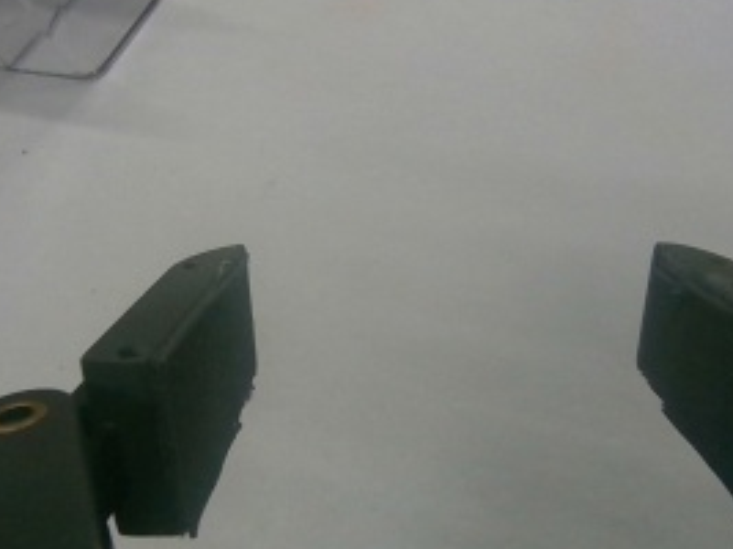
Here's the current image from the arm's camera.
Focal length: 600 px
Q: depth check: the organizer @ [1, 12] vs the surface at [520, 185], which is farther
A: organizer @ [1, 12]
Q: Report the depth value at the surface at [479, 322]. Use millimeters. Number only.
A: 160
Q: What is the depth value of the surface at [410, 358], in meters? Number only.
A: 0.158
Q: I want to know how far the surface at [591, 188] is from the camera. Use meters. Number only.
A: 0.177
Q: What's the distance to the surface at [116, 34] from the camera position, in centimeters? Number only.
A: 25.4
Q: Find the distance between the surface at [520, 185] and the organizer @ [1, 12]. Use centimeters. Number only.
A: 19.7
